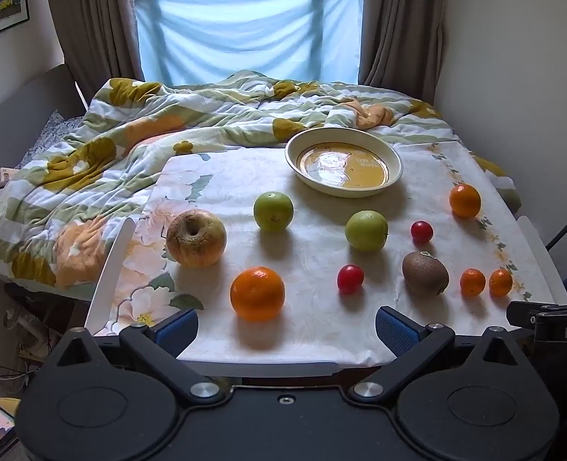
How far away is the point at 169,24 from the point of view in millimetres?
1145

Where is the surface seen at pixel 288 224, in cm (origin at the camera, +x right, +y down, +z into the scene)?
(0.6, -0.8, 35.2)

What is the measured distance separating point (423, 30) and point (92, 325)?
1713mm

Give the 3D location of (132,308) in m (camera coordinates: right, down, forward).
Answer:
(-0.173, 0.086, 0.274)

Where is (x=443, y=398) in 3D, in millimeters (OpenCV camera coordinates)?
(38, 39, 49)

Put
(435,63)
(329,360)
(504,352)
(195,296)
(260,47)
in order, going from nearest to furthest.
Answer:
(504,352)
(329,360)
(195,296)
(435,63)
(260,47)

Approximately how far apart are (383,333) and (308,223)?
26.1 centimetres

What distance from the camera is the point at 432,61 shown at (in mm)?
1131

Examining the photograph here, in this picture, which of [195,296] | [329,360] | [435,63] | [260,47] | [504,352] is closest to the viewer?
[504,352]

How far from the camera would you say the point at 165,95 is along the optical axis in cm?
83.5

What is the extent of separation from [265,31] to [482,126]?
3.922 ft

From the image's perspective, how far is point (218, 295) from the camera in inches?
11.65

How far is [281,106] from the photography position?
1.005 meters

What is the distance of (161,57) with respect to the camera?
50.64 inches

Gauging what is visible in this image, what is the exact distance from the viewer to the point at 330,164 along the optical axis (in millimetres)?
460

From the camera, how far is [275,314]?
0.268 meters

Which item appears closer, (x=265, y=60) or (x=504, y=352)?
(x=504, y=352)

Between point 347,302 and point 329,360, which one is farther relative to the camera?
point 347,302

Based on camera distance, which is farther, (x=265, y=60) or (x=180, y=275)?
(x=265, y=60)

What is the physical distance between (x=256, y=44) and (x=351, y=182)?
1.333 meters

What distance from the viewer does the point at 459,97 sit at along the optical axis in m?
1.032

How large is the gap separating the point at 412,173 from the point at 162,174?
1.467 ft

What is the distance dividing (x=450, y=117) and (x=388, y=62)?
444 millimetres
